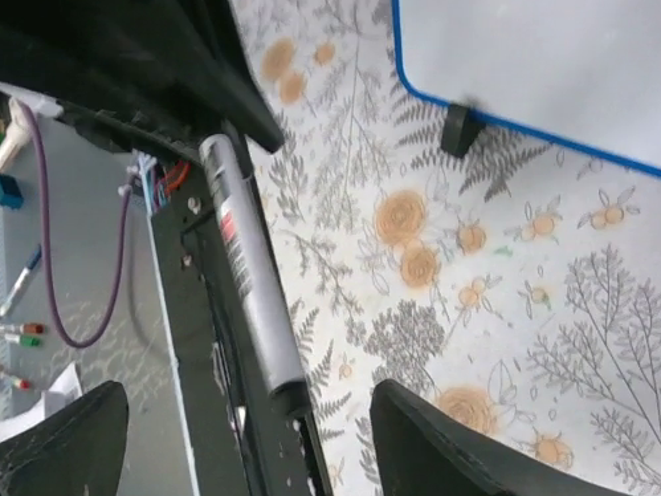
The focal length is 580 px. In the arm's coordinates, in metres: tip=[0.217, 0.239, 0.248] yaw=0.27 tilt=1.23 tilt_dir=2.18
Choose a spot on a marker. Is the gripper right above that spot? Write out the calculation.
Marker: pixel (236, 211)
Where the gripper would land: (264, 392)
Offset right in the picture ≈ -0.015 m
Offset up in the picture ≈ 0.058 m
Picture right, in the arm's axes = (cos(yaw), sin(yaw)) = (cos(0.27), sin(0.27)) = (0.964, 0.267)
Picture up, in the arm's axes = (-sin(yaw), cos(yaw)) = (-0.267, 0.964)
Move = offset right × picture right + offset up × picture up = -0.015 × (0.964, 0.267) + 0.058 × (-0.267, 0.964) = (-0.030, 0.052) m
New position = tip + move = (0.217, 0.239) + (-0.030, 0.052) = (0.187, 0.291) m
Distance to move = √((-0.030)² + 0.052²) = 0.060 m
Lined up (within 0.02 m)? 0.060 ≥ 0.02, so no
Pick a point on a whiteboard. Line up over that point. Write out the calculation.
Whiteboard: pixel (657, 78)
Where the gripper would land: (264, 392)
Offset right in the picture ≈ 0.081 m
Offset up in the picture ≈ 0.150 m
Picture right, in the arm's axes = (cos(yaw), sin(yaw)) = (cos(0.27), sin(0.27)) = (0.964, 0.267)
Picture up, in the arm's axes = (-sin(yaw), cos(yaw)) = (-0.267, 0.964)
Move = offset right × picture right + offset up × picture up = 0.081 × (0.964, 0.267) + 0.150 × (-0.267, 0.964) = (0.038, 0.166) m
New position = tip + move = (0.217, 0.239) + (0.038, 0.166) = (0.255, 0.405) m
Distance to move = √(0.038² + 0.166²) = 0.170 m
Already lined up (within 0.02 m)? 0.170 ≥ 0.02, so no
